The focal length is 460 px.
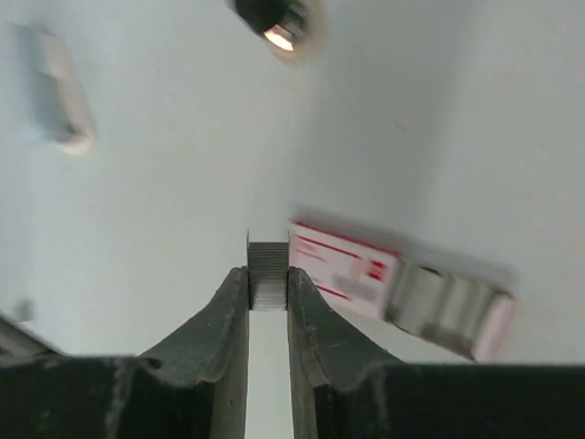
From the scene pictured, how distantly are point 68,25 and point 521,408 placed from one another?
0.416m

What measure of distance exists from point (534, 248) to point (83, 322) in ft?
1.078

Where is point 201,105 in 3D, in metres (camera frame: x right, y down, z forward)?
(-0.062, -0.077, 0.311)

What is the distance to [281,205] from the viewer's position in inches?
11.39

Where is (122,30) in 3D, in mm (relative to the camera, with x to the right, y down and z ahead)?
(-127, -141, 338)

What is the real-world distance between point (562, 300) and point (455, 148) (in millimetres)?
91

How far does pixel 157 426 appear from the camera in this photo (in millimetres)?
42

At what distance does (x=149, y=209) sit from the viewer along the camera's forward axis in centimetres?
33.3

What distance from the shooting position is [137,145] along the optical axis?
0.335m

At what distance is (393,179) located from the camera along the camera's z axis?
0.852ft

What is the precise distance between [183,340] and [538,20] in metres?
0.229

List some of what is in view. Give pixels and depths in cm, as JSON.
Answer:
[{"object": "short staple strip", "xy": [268, 261], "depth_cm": 14.1}, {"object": "red-and-white packet", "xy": [344, 266], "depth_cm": 26.3}]

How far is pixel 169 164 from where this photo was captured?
1.064 feet

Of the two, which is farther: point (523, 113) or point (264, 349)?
point (264, 349)

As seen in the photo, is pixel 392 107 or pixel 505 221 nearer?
pixel 505 221

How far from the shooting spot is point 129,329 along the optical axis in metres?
0.347

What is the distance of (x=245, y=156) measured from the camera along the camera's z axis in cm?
29.8
